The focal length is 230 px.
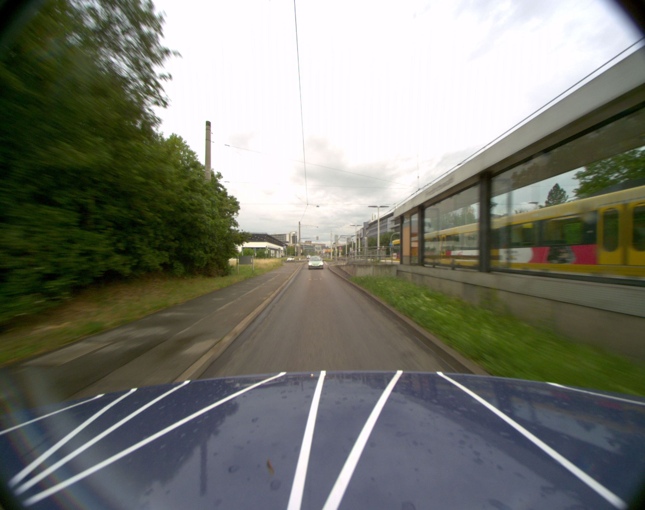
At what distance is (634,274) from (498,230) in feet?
19.9

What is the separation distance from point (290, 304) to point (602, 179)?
36.0 metres

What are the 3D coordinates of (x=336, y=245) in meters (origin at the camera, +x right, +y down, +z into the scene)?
(2.03, -1.85, 35.01)

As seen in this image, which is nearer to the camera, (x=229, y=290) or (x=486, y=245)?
(x=486, y=245)

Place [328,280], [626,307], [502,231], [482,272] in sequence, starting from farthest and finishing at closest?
[328,280] > [482,272] > [502,231] > [626,307]

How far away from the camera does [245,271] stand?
1932 cm

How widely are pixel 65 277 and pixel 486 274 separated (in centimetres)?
889

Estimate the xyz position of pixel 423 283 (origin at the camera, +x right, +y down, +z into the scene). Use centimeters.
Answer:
(364, 94, 828)

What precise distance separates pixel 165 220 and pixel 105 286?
263 centimetres

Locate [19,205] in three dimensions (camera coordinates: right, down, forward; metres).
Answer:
(-4.77, -0.81, 3.54)

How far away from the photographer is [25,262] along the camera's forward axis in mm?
3943

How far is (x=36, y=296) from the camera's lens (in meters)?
3.99

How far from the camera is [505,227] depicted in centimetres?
462

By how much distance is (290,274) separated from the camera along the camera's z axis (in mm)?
18290

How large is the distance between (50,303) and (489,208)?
9.60m

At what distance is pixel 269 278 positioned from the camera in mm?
15298

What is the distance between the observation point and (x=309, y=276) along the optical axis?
17.7 m

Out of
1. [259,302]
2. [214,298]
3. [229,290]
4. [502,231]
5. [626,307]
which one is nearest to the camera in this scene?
[626,307]

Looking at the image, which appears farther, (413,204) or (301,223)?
(301,223)

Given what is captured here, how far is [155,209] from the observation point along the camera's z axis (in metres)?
6.41

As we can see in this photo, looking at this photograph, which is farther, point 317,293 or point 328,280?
point 328,280

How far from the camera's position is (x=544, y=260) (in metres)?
9.68

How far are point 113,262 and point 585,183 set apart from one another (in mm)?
40562
